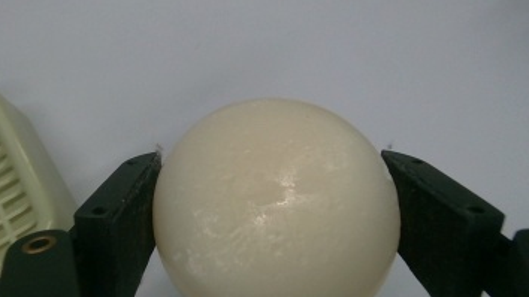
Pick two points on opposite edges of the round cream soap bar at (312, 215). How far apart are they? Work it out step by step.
True size: about 6.0 cm
Edge pixels: (154, 215), (398, 215)
Size in pixels = 398 - 154 = 244 px
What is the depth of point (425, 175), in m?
0.081
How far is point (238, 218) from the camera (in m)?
0.073
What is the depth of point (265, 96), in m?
0.202
